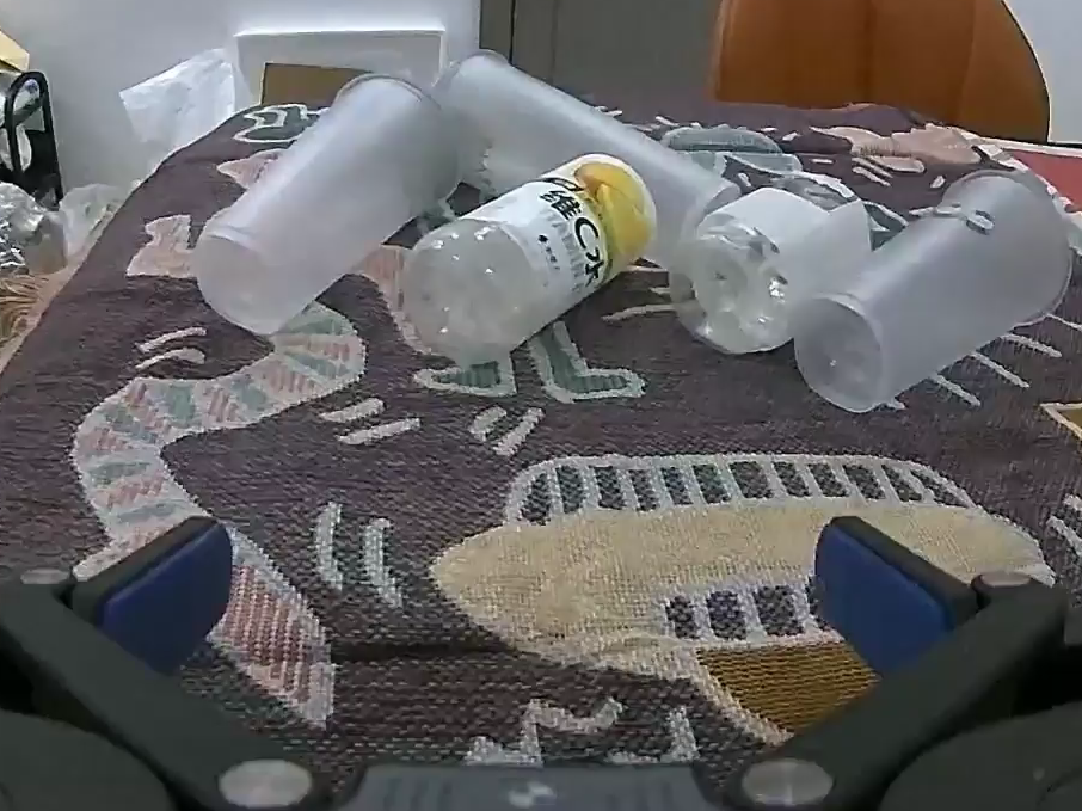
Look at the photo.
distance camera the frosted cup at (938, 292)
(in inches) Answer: About 14.0 in
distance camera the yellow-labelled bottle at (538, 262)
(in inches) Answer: About 14.1 in
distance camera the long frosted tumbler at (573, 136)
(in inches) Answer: About 17.8 in
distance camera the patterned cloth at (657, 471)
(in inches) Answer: About 12.5 in
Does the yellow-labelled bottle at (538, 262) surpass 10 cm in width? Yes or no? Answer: No
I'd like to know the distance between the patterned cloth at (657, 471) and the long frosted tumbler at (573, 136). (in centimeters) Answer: About 20.2 cm
